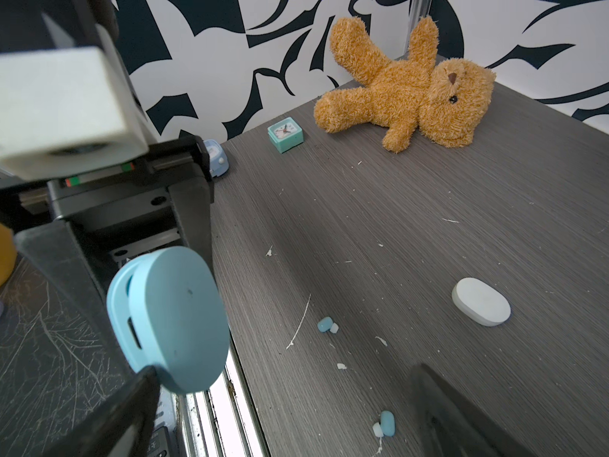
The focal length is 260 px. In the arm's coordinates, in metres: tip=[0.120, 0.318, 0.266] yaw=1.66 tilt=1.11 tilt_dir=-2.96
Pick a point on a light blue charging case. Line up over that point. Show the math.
Light blue charging case: at (164, 292)
Where the gripper would land: (326, 414)
Error right in the picture: about -0.040 m
Error up in the picture: about 0.024 m
Picture right, in the arm's axes = (cos(yaw), sin(yaw)) = (cos(1.66), sin(1.66)) = (-0.089, 0.996)
Picture up, in the arm's axes = (-sin(yaw), cos(yaw)) = (-0.996, -0.089)
Move = error right * picture right + error up * picture up = -0.040 * (-0.089, 0.996) + 0.024 * (-0.996, -0.089) = (-0.020, -0.042) m
New position = tip + move = (0.120, 0.318) + (-0.020, -0.042) = (0.100, 0.276) m
Length of the move = sqrt((-0.020)^2 + (-0.042)^2) = 0.047 m
Lined up to begin with (within 0.02 m)? 0.047 >= 0.02, so no
